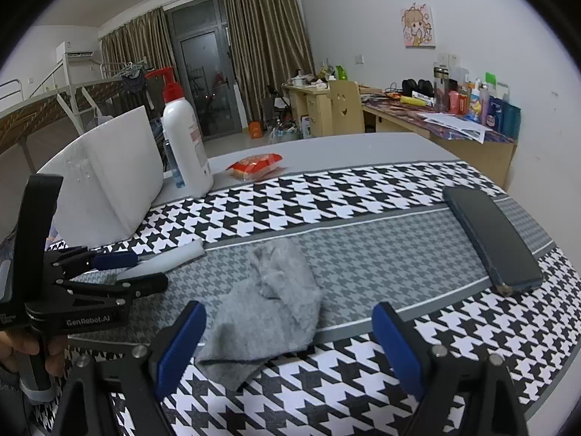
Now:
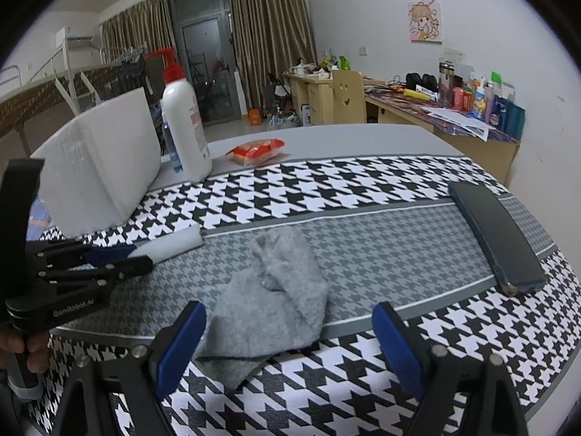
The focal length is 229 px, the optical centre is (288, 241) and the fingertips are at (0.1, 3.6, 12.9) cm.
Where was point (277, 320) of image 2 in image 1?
[273, 325]
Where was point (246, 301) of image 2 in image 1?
[245, 308]
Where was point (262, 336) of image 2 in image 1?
[260, 340]
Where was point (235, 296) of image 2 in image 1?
[235, 304]
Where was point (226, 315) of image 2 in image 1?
[227, 322]
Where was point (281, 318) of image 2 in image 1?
[277, 323]
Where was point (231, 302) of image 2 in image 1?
[231, 310]
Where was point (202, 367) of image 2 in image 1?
[205, 370]
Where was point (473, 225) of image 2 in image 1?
[467, 228]
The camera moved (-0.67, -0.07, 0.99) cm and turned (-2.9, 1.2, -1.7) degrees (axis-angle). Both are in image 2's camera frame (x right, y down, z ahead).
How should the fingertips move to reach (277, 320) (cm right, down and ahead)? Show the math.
Match in image 1: (273, 325)
Lens distortion: small
With the camera's turn undone = (273, 325) rotated by (2.9, -1.2, 1.7) degrees = (266, 312)
Shift in x = 266 - 277 = -11 px
Pixels from centre = 266 - 288 = -22 px
Depth = (focal length * move right - pixels from centre * move ahead) / shift = (229 * (-0.67) - (-22) * 0.99) / (-11) = (-153.43 - (-21.78)) / (-11) = -131.65 / (-11) = 12.0 cm
Right of the camera ≈ -0.6 cm
Down from the camera ≈ 4.3 cm
Offset = (right, down, depth) - fingertips = (-0.6, 4.3, 12.0) - (0.1, 3.6, 12.9) = (-0.7, 0.7, -0.9) cm
Between the fingers? yes
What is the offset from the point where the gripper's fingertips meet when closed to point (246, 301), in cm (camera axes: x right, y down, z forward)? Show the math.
Match in image 1: (245, 308)
Lens distortion: small
With the camera's turn undone = (245, 308) rotated by (2.9, -1.2, 1.7) degrees = (239, 294)
Shift in x = 239 - 246 = -7 px, too small to triangulate
Depth ≈ 13.5 cm
Right of the camera ≈ -2.5 cm
Down from the camera ≈ 3.7 cm
Offset = (right, down, depth) - fingertips = (-2.5, 3.7, 13.5) - (0.1, 3.6, 12.9) = (-2.6, 0.1, 0.6) cm
Between the fingers? maybe
